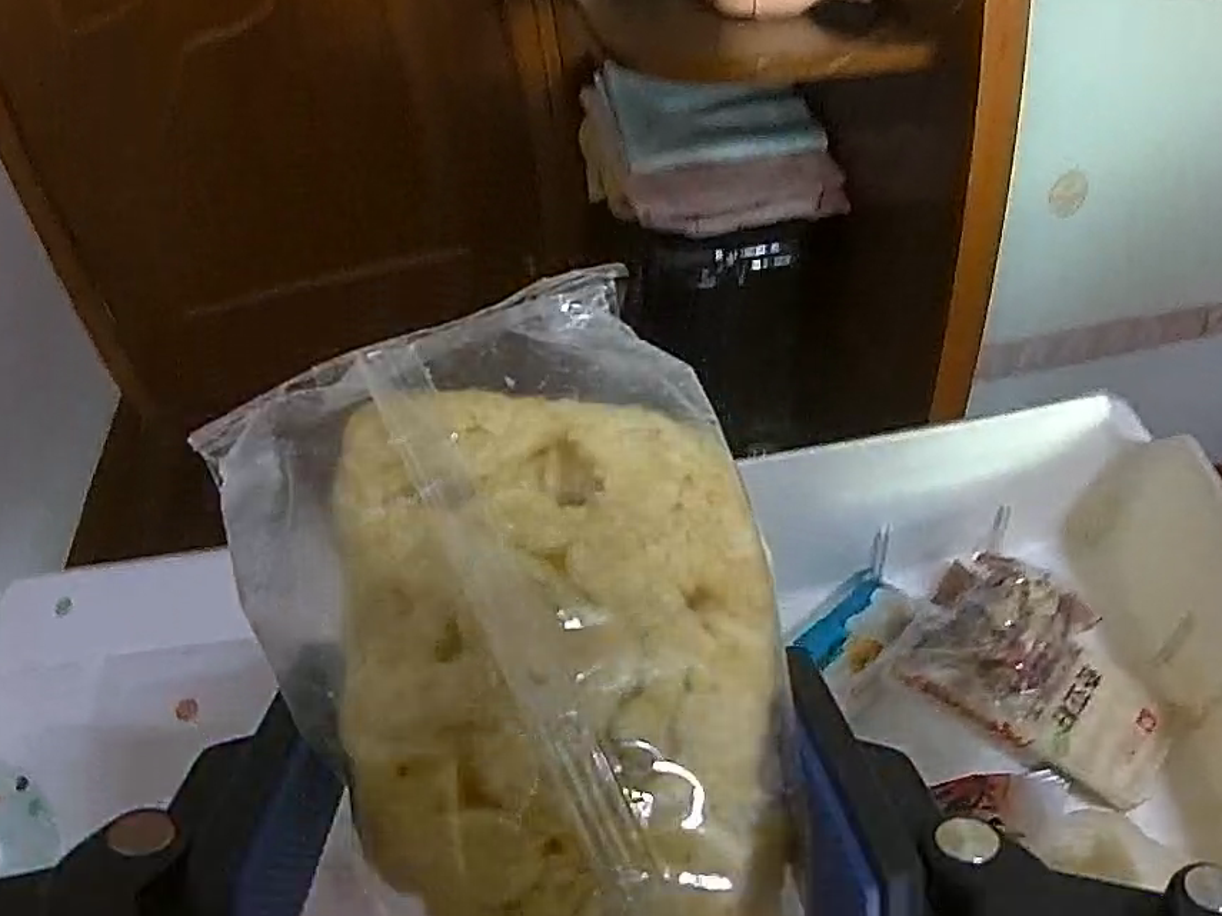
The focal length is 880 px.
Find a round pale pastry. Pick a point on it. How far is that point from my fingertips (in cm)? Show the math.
Where the fingertips would meet: pixel (538, 675), depth ≈ 13.1 cm
Round pale pastry: pixel (599, 570), depth ≈ 10.2 cm
Ahead = object depth − fingertip depth = 10.2 − 13.1 = -2.9 cm
Right of the fingertips ≈ 0.7 cm
Down from the fingertips ≈ -2.0 cm
Total distance = √(ahead² + right² + down²) = √((-2.9)² + 0.7² + (-2.0)²) = 3.6 cm
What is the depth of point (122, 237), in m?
1.375
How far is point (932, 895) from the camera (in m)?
0.070
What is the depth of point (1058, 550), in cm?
36.3
